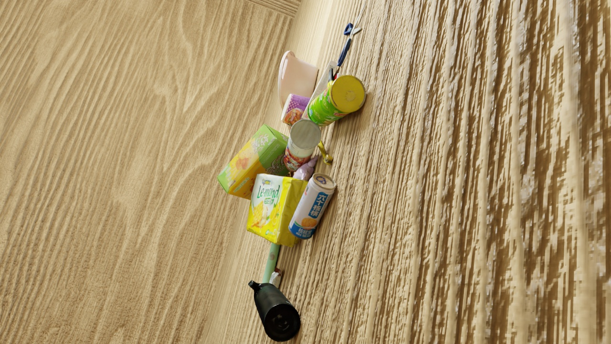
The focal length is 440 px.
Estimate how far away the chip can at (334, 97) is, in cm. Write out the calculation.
Edge pixels: (303, 116), (364, 85)
Physical span across the view: about 14.3 cm
Span in pixels = sqrt((364 - 303)^2 + (116 - 85)^2) = 68 px
Distance = focal length * physical span / span in pixels = 440 * 14.3 / 68 = 92.5 cm
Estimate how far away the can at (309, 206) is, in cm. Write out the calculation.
Edge pixels: (327, 175), (297, 237)
Physical span across the view: about 13.7 cm
Span in pixels = sqrt((327 - 297)^2 + (237 - 175)^2) = 69 px
Distance = focal length * physical span / span in pixels = 440 * 13.7 / 69 = 87.4 cm
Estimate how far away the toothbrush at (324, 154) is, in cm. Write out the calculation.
Edge pixels: (317, 144), (331, 164)
Physical span across the view: about 5.7 cm
Span in pixels = sqrt((331 - 317)^2 + (164 - 144)^2) = 24 px
Distance = focal length * physical span / span in pixels = 440 * 5.7 / 24 = 104.5 cm
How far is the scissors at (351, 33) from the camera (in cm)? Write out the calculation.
Edge pixels: (366, 1), (337, 67)
Physical span across the view: about 18.6 cm
Span in pixels = sqrt((366 - 337)^2 + (67 - 1)^2) = 72 px
Distance = focal length * physical span / span in pixels = 440 * 18.6 / 72 = 113.7 cm
